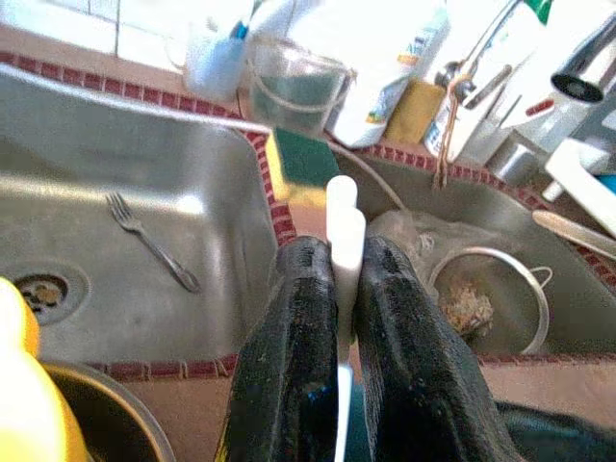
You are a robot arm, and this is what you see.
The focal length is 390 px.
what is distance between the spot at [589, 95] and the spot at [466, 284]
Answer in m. About 0.316 meters
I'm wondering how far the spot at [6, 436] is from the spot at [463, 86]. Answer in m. About 0.587 meters
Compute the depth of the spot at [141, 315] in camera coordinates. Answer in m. About 0.398 meters
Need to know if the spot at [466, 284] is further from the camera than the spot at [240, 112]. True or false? True
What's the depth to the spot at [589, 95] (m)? About 0.370 meters
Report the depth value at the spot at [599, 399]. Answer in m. About 0.333 meters
